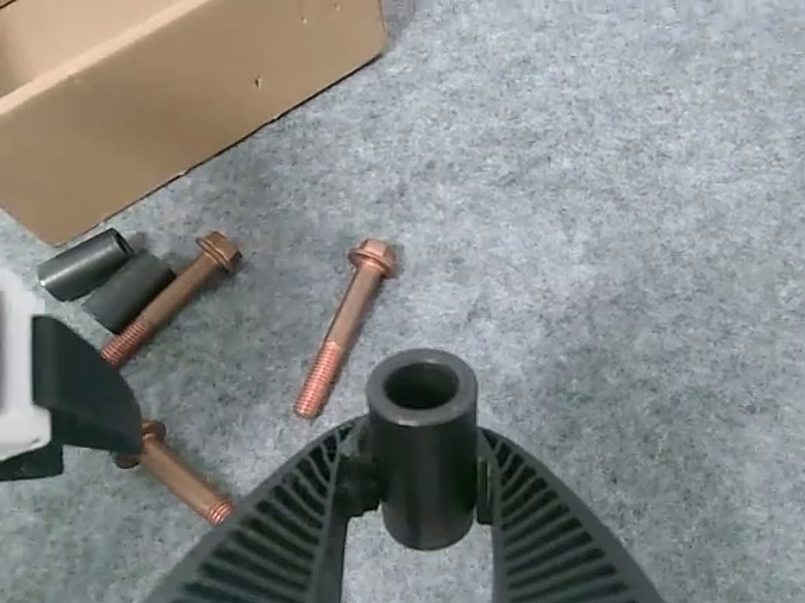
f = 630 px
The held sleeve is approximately 0.8 inches in width.
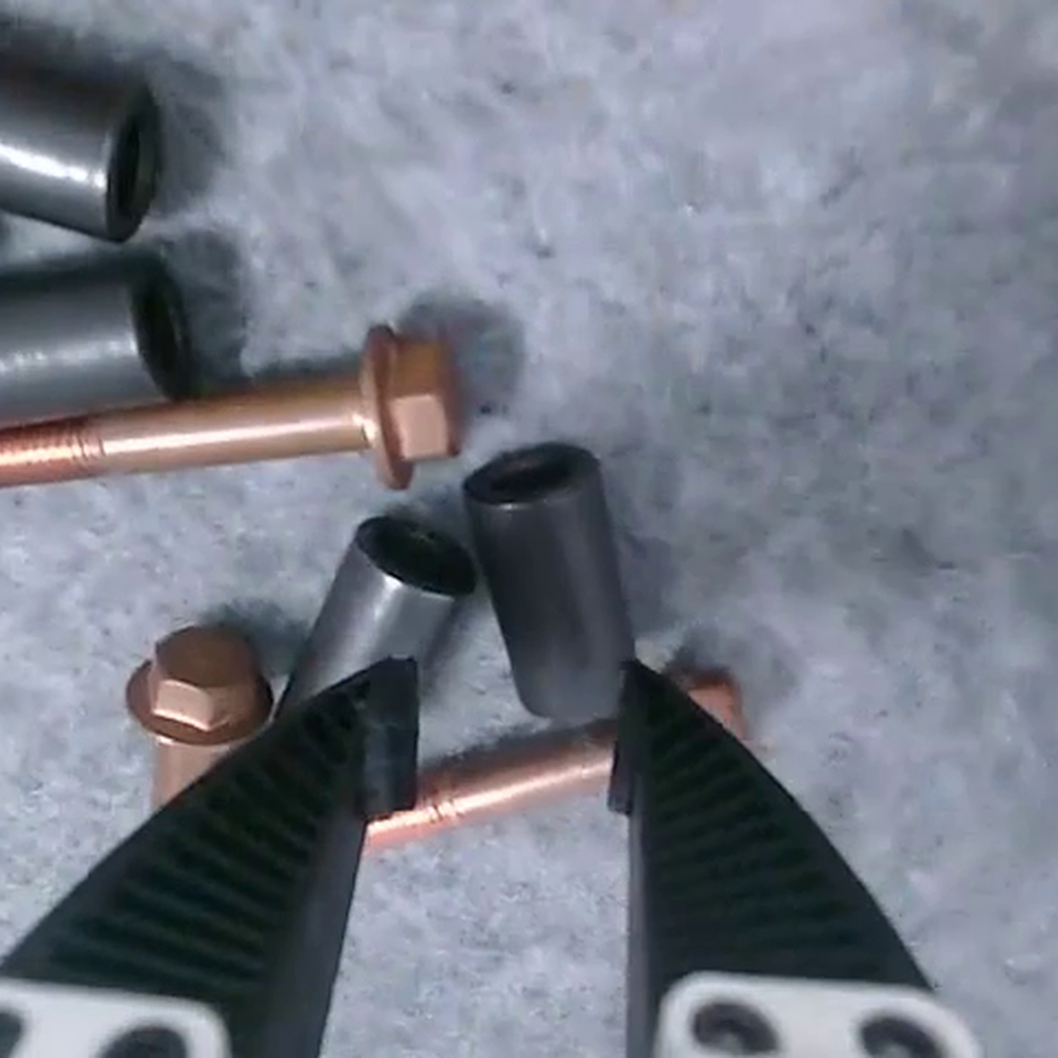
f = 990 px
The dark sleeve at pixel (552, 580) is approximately 0.7 inches in width.
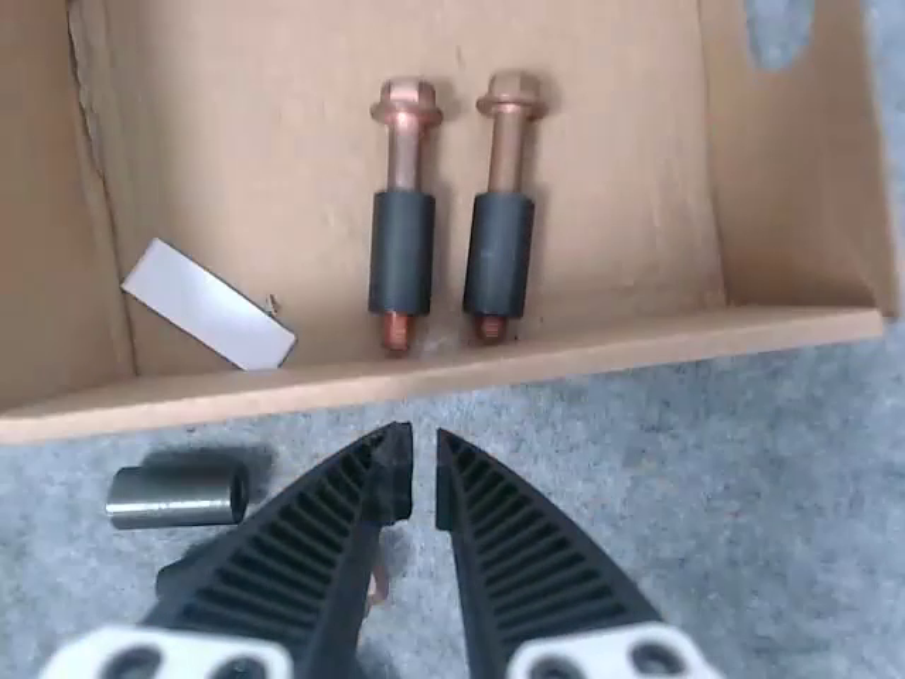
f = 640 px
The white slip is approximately 0.7 inches in width.
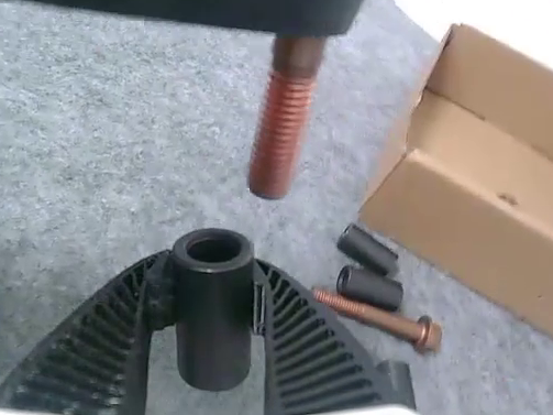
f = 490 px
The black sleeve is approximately 0.8 inches in width.
